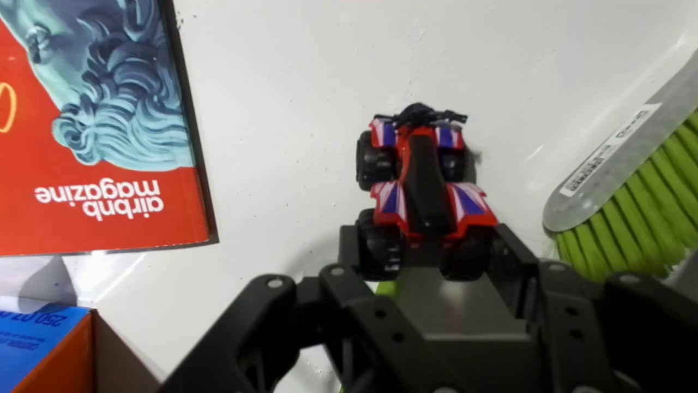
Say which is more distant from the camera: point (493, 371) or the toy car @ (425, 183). The toy car @ (425, 183) is the more distant one.
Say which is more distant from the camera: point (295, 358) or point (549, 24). Point (549, 24) is the more distant one.
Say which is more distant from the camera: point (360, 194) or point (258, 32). Point (360, 194) is the more distant one.
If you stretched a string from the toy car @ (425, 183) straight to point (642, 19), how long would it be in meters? It comes to 0.147 metres.
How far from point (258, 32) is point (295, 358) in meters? Around 0.153 metres, point to point.
